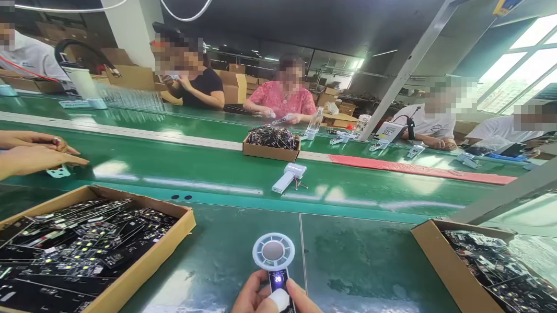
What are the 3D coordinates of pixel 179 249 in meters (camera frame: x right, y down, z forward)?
(-0.172, 0.214, 0.273)

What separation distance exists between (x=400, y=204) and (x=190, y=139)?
2.638ft

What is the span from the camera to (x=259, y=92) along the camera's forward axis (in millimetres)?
1155

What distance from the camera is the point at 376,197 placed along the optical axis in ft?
1.62

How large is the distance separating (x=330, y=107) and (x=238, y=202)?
3.43 metres

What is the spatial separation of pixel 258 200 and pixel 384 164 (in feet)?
2.09

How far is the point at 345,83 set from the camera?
7435mm

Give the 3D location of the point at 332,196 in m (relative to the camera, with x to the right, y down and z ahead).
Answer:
(0.159, 0.156, 0.470)

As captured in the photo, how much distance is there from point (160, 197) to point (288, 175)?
326 mm

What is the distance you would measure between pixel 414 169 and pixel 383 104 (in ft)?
1.54

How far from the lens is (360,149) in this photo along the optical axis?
118.1 cm

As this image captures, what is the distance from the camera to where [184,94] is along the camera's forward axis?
141.2 centimetres

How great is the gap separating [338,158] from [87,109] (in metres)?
1.28

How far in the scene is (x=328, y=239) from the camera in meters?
0.32

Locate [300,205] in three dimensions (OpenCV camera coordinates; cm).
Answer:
(5.6, 16.6, 40.8)

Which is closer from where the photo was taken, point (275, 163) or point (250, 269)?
point (250, 269)

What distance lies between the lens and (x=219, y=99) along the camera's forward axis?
124.0cm

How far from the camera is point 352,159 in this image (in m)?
0.74

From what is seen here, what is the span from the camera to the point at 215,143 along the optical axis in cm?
65.0
